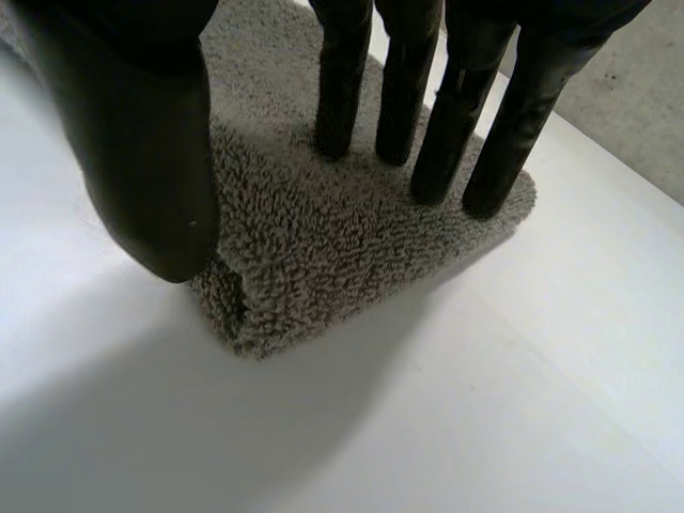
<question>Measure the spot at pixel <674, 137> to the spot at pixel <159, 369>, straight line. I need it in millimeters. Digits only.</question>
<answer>699</answer>
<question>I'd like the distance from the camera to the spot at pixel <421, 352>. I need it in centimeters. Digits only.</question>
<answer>16.7</answer>
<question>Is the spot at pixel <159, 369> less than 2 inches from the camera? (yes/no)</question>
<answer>no</answer>
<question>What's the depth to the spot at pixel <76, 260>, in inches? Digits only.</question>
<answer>5.3</answer>
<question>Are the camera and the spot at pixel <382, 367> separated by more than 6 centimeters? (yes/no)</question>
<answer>yes</answer>
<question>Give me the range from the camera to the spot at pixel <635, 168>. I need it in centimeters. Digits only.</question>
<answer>60.1</answer>
